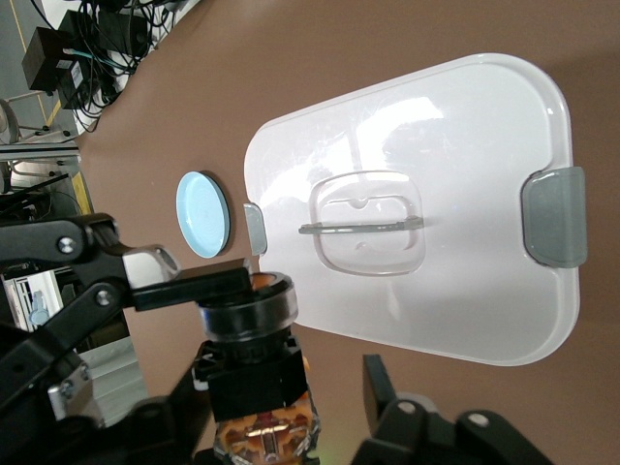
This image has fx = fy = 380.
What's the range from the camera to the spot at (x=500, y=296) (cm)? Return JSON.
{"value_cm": 28.1}

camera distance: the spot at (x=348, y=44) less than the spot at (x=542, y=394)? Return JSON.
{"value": false}

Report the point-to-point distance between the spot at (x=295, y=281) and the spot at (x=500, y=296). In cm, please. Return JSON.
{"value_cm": 21.9}

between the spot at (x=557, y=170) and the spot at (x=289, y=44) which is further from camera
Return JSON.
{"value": "spot at (x=289, y=44)"}

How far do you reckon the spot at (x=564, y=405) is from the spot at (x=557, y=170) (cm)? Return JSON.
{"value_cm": 29.4}

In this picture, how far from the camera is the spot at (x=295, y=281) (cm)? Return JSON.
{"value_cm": 43.0}

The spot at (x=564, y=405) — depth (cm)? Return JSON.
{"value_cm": 39.6}

